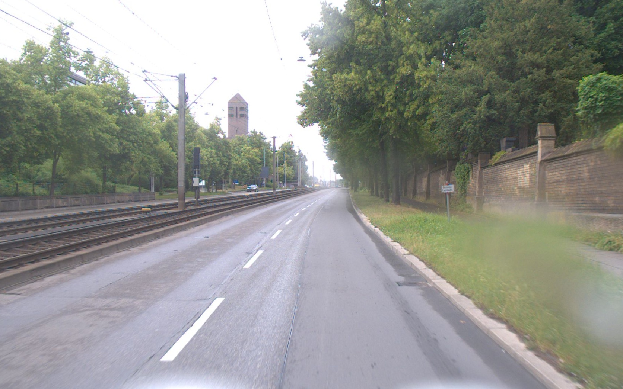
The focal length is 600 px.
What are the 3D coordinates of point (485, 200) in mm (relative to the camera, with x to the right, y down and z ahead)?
(8008, 269, 27511)

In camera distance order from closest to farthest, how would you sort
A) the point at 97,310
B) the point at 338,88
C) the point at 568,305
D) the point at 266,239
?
the point at 568,305, the point at 97,310, the point at 266,239, the point at 338,88

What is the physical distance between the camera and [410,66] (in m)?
31.5

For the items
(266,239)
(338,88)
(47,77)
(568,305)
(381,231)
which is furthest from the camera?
(47,77)

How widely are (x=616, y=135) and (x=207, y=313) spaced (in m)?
10.6

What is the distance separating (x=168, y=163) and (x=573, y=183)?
54.3 meters

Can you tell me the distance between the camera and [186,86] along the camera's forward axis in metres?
34.4

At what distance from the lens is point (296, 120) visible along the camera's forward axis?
4322 cm

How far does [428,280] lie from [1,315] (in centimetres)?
602

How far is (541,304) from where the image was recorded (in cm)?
617

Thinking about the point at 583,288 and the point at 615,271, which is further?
the point at 615,271

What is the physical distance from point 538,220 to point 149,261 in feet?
39.8

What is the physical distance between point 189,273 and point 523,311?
606cm

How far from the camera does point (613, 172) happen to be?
555 inches

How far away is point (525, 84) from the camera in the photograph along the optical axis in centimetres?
2531

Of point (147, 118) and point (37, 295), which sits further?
point (147, 118)

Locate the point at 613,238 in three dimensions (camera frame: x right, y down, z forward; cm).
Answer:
(650, 91, 1279)

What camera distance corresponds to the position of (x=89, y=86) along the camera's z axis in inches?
1951

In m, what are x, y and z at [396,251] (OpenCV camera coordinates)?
(1.97, 1.26, 13.87)

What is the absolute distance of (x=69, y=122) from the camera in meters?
44.0

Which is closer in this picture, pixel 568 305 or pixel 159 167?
pixel 568 305

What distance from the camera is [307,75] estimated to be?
42.6 meters

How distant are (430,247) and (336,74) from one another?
20414 mm
